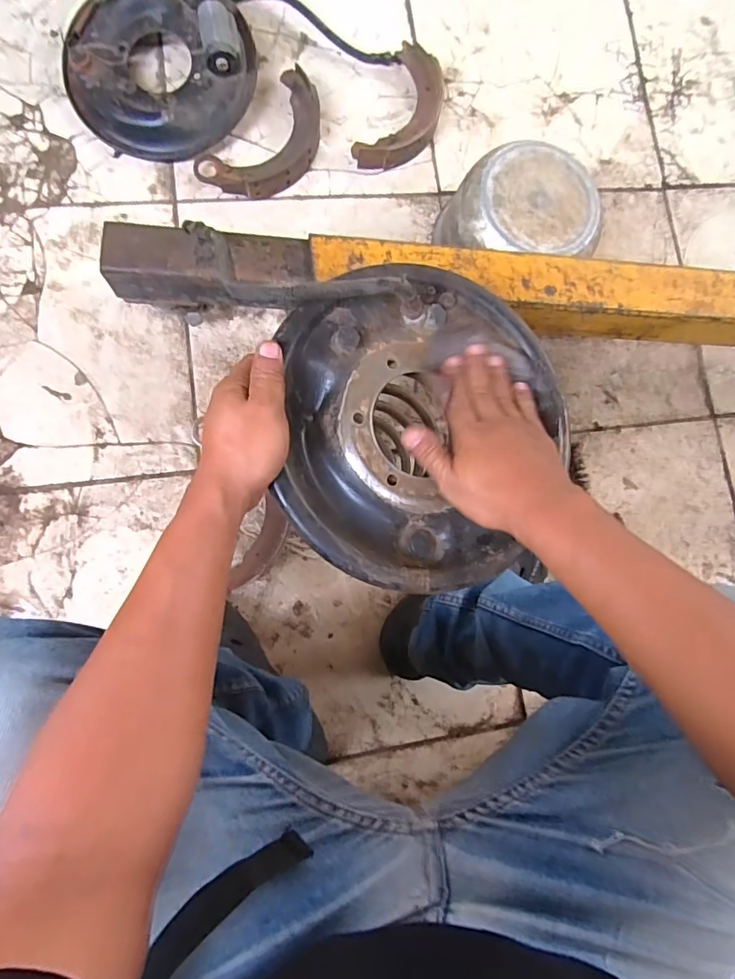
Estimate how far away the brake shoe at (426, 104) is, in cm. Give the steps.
Edge pixels: (423, 48), (362, 169)
Real size parallel to the image plane ≈ 21.3 cm
Size in pixels = √((423 − 362)² + (169 − 48)²) = 136 px
Focal length ≈ 500 px
Depth = focal length × real size ÷ size in pixels = 500 × 21.3 ÷ 136 = 78.3 cm
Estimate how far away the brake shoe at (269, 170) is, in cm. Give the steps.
Edge pixels: (203, 183), (309, 78)
Real size parallel to the image plane ≈ 22.4 cm
Size in pixels = √((309 − 203)² + (183 − 78)²) = 149 px
Depth = focal length × real size ÷ size in pixels = 500 × 22.4 ÷ 149 = 75.2 cm
